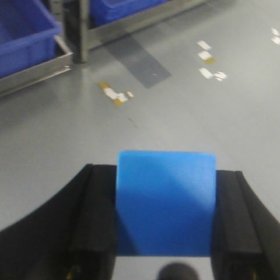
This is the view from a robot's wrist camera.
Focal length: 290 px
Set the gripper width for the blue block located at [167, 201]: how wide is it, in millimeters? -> It's about 33 millimeters across.
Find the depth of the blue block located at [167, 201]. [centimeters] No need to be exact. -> 10 centimeters.
